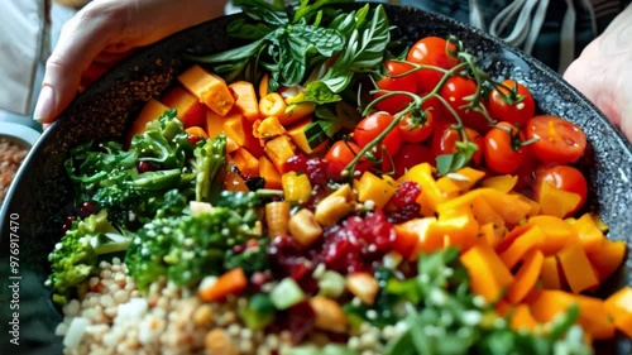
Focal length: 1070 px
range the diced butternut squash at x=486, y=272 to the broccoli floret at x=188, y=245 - 5.0 in.
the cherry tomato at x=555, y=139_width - 0.9 in.
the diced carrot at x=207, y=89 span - 1.2 in.
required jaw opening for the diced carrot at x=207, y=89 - 0.6 in.
